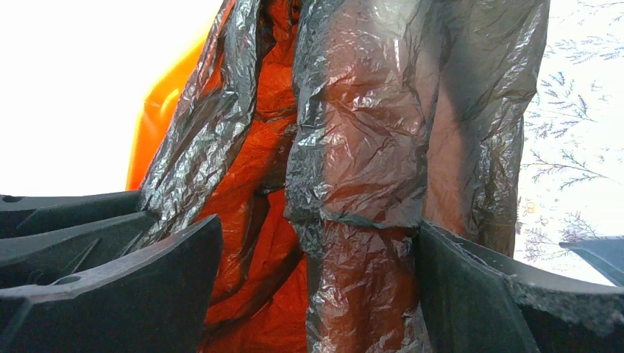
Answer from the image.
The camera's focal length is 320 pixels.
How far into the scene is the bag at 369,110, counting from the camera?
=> 0.120 m
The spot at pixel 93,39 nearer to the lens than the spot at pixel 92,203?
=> nope
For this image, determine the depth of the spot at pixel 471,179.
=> 0.157 m
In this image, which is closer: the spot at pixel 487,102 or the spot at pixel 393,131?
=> the spot at pixel 393,131
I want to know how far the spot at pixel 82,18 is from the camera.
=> 0.661 m
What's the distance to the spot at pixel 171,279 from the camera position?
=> 0.097 m
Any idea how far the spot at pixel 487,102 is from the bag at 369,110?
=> 0.074 m
